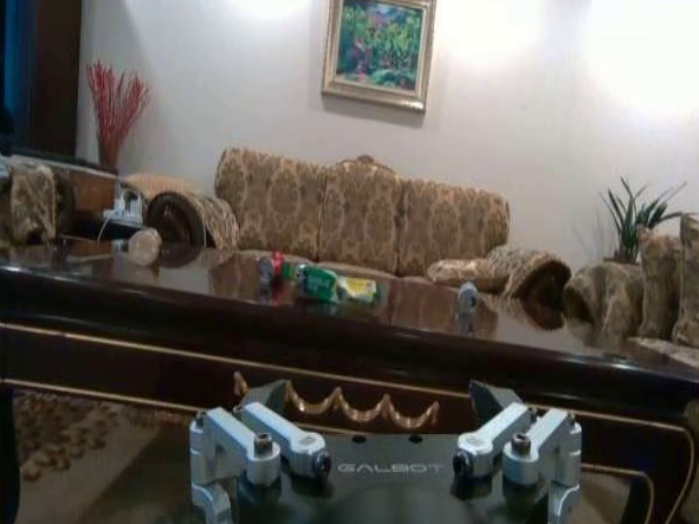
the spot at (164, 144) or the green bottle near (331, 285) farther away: spot at (164, 144)
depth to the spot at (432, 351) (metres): 0.82
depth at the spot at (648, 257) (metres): 1.64
